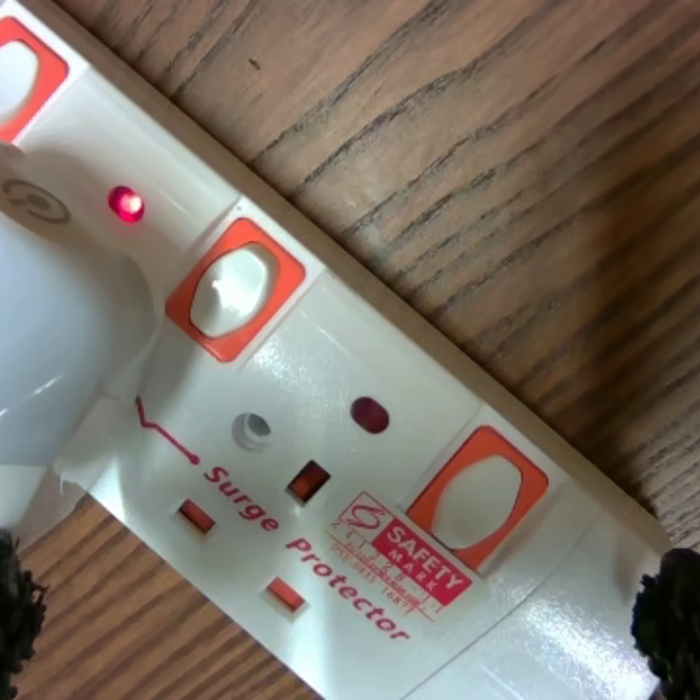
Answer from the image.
Operator: To get the tool pointing straight at the orange-framed switch at [487, 487], which way do I go and by how much?
A: right 23 mm, up 6 mm B: left 23 mm, up 6 mm
Robot: A: right 23 mm, up 6 mm
Operator: To get the tool pointing straight at the small red light at [129, 205], which way do I go and by how much?
A: left 38 mm, down 49 mm B: left 38 mm, up 49 mm C: right 38 mm, up 49 mm D: right 38 mm, down 49 mm
Robot: B: left 38 mm, up 49 mm
Operator: depth of the orange-framed switch at [487, 487]
A: 194 mm B: 106 mm
Robot: B: 106 mm
Operator: i need the depth for the small red light at [129, 205]
A: 66 mm B: 107 mm C: 174 mm
Robot: B: 107 mm
